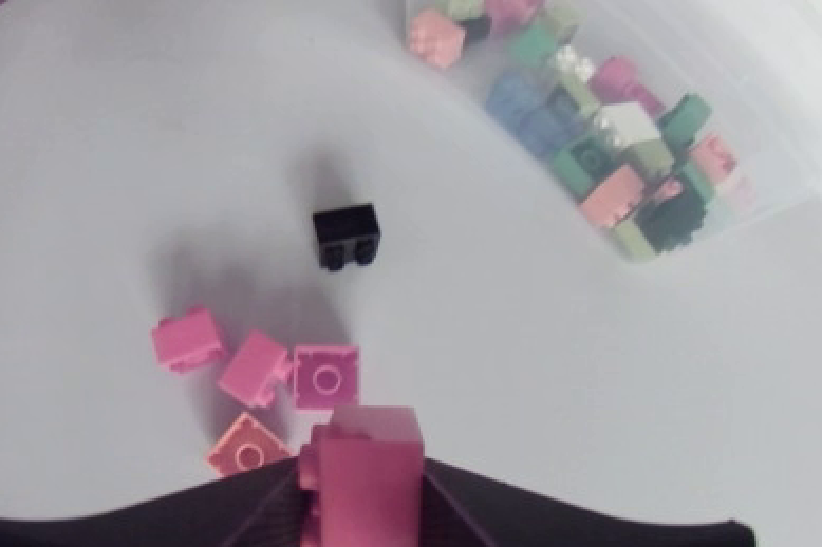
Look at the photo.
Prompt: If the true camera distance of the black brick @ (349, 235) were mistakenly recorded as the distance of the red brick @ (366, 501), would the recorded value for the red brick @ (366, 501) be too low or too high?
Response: Too high

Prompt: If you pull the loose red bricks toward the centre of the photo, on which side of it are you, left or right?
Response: Right

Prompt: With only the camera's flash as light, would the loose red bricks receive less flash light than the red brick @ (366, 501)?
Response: Yes

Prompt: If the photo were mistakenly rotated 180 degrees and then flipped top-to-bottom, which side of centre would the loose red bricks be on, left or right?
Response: Right

